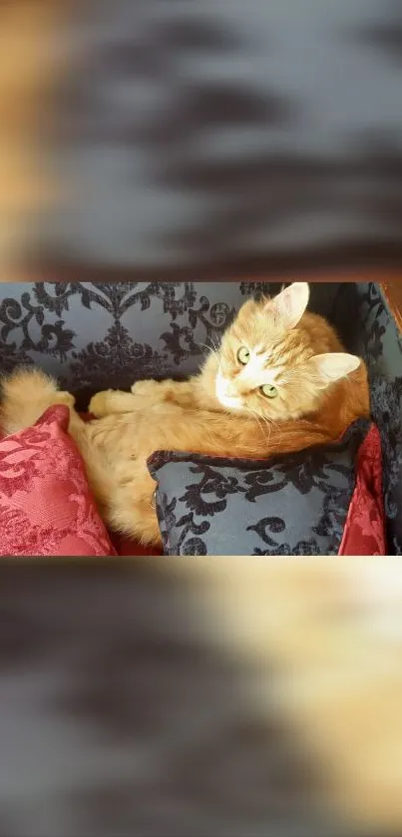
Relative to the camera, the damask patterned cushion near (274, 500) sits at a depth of 88.3 centimetres.
